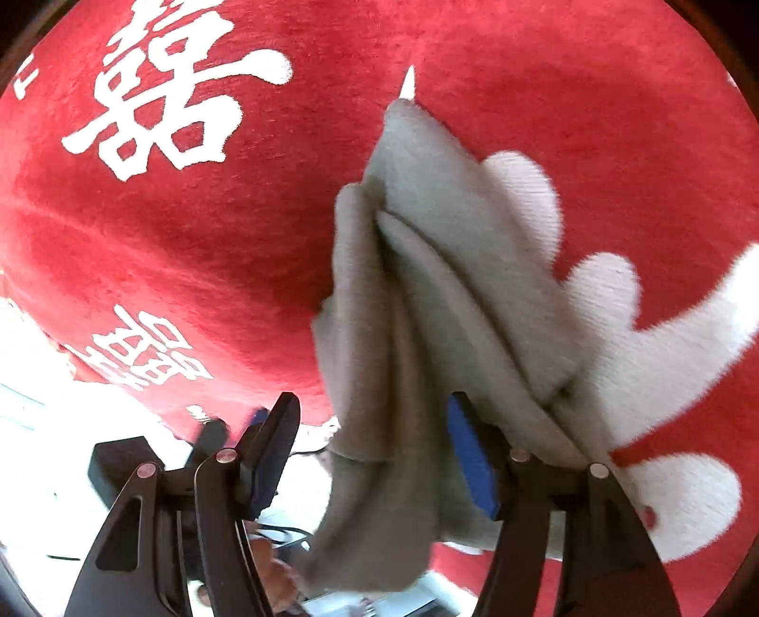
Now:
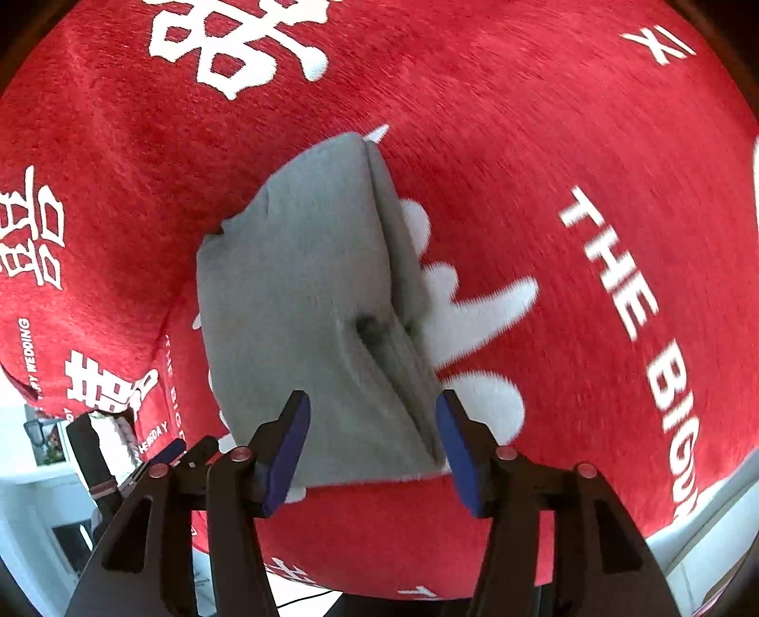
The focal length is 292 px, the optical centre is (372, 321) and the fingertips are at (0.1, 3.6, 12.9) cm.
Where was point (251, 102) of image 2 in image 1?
[245, 147]
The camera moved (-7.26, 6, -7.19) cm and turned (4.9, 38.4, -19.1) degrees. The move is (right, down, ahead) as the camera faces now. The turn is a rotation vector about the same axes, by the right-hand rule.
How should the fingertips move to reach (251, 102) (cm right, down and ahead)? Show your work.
Same point in image 1: (245, 147)
Lens distortion: too large to triangulate
Depth ≈ 19.3 cm
Right of the camera ≈ -11.1 cm
Down from the camera ≈ -20.0 cm
Offset = (right, down, depth) - fingertips = (-11.1, -20.0, 19.3) - (0.1, 3.6, 12.9) = (-11.2, -23.6, 6.4) cm
Between the fingers? no
